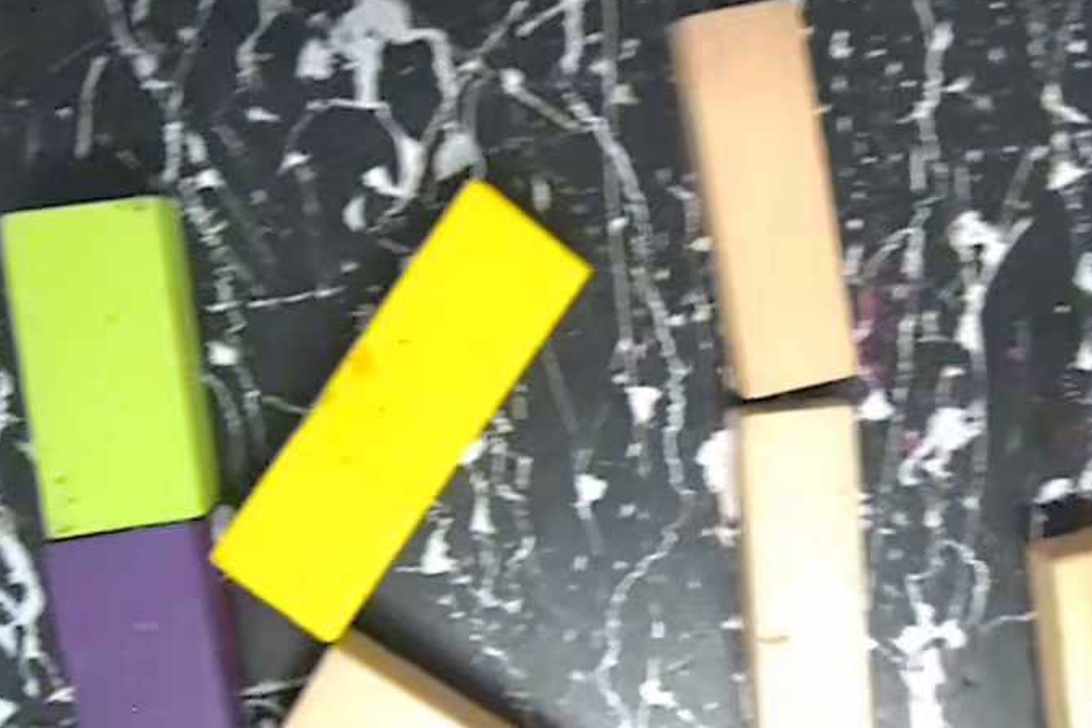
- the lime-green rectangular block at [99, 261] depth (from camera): 21.2 centimeters.
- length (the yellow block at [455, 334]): 9.0 centimeters.
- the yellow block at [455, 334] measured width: 3.0 centimeters.
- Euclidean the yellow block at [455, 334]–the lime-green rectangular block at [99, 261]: 7.0 centimeters.
